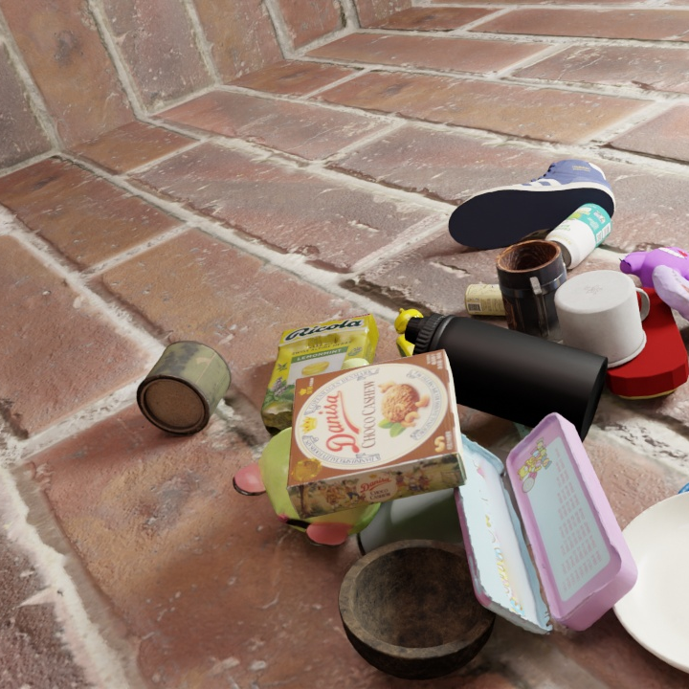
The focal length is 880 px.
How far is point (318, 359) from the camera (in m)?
1.020
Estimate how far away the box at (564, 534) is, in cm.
71.3
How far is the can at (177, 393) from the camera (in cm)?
104.1
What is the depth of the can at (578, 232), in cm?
115.9
